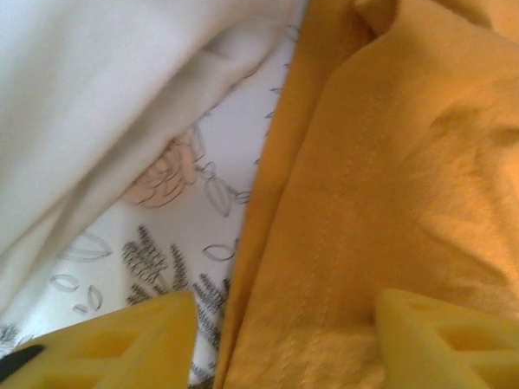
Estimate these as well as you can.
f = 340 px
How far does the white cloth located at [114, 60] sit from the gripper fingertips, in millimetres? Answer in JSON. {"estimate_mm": 73}
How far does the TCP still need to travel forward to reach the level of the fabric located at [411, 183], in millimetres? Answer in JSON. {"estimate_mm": 24}
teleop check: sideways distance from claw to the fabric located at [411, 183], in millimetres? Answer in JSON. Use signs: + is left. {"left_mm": -38}
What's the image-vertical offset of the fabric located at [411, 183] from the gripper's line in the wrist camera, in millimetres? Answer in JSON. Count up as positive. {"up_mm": 26}
